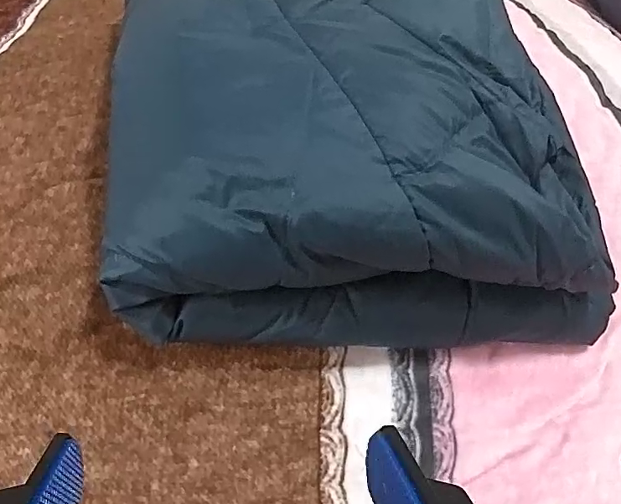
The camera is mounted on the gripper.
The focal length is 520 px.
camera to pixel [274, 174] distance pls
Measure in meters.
0.194 m
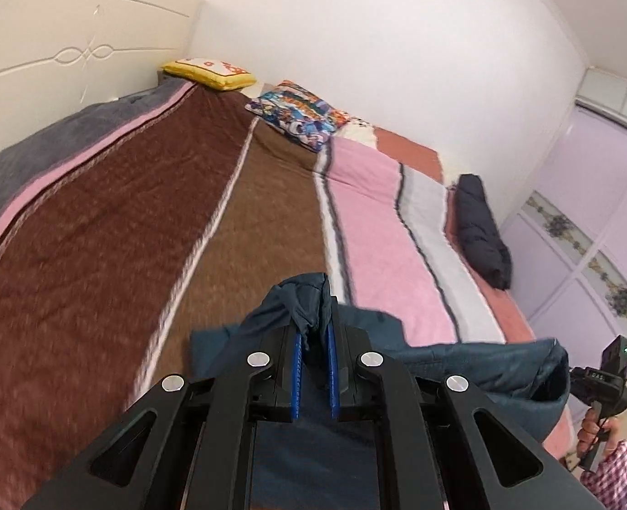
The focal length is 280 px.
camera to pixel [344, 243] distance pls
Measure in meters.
0.771 m
